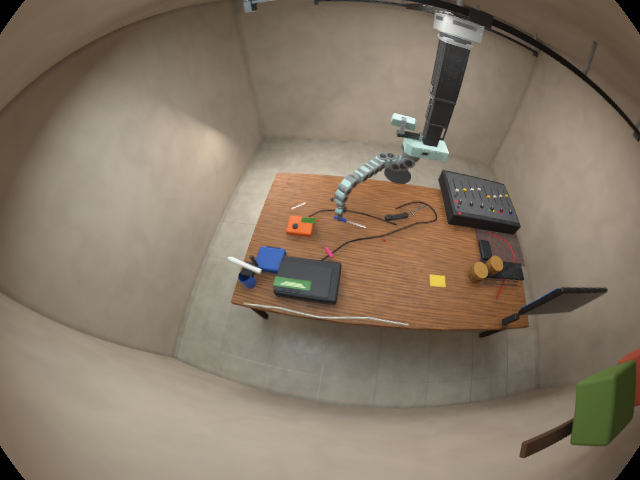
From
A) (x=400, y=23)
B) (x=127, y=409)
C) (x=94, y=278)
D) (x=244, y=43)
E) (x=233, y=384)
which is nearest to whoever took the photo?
(x=127, y=409)

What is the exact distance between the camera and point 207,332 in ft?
7.255

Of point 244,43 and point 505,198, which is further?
point 244,43

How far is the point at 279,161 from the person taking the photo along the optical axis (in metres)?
3.614

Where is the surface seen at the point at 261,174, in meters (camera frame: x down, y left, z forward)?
(-1.042, 0.931, 3.469)

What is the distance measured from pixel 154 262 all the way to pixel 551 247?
180.45 inches

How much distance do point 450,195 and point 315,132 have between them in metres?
2.740

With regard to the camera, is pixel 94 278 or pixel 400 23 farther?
pixel 400 23

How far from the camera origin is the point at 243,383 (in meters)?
1.925

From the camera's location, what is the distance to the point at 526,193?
2428 mm

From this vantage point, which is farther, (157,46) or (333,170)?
(333,170)

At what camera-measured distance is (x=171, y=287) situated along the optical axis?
209.1 centimetres

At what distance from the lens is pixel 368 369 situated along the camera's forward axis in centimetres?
197.0

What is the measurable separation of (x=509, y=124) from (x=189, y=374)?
5527 mm

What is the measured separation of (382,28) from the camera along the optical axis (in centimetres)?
204.0

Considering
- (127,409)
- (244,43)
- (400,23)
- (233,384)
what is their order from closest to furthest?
(127,409), (233,384), (400,23), (244,43)

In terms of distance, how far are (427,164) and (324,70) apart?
7.419 feet

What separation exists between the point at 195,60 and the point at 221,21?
0.849 metres

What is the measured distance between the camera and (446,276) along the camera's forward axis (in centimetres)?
166.6

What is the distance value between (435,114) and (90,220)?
2491mm

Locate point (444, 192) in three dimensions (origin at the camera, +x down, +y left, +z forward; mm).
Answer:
(-478, -1252, 2041)

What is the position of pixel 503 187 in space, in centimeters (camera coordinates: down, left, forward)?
(-59.2, -207.0, 196.0)

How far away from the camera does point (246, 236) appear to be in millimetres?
2857
